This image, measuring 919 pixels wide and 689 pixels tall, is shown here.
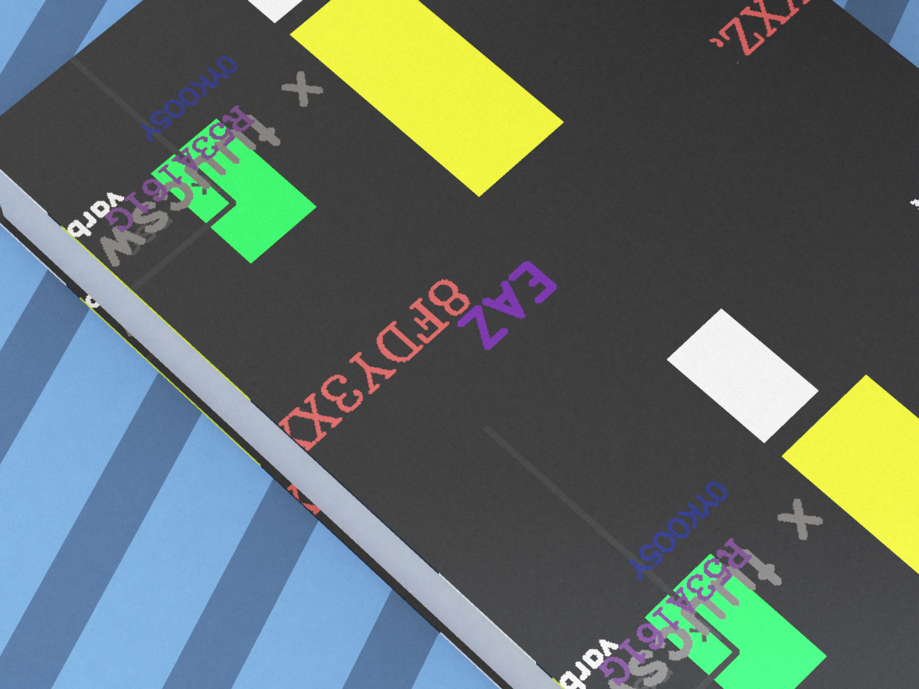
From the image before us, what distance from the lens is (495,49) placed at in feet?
1.875

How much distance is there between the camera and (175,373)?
57.1cm

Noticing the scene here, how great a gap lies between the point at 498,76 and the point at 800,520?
0.349 ft

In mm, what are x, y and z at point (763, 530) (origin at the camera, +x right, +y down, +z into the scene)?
(54, 33, 526)

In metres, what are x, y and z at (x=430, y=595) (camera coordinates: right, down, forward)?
(-0.005, 0.046, 0.543)

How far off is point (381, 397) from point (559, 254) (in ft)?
0.144

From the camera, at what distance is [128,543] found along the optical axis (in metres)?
0.558

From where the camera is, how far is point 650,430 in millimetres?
535

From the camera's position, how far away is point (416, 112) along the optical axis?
1.855 feet

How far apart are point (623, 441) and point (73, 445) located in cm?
10.8

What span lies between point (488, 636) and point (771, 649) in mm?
52

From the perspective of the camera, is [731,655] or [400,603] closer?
[731,655]

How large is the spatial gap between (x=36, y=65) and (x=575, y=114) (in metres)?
0.116

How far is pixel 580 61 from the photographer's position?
57.0 centimetres

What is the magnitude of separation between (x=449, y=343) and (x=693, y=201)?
0.178 ft

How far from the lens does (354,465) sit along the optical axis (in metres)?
0.532

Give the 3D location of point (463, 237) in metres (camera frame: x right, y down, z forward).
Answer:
(0.001, -0.020, 0.553)

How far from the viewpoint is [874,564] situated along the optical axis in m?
0.523

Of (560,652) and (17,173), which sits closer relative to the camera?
(560,652)

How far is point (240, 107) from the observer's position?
566 millimetres
